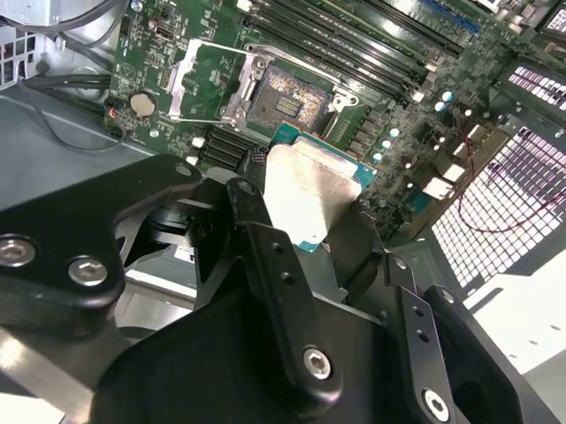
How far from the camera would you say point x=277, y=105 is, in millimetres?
295mm
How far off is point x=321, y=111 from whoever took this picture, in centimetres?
29.8cm
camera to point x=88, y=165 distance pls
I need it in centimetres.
27.4cm
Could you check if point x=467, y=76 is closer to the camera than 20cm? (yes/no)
no
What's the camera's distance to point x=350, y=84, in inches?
11.2in
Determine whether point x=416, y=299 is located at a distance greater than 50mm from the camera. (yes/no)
yes
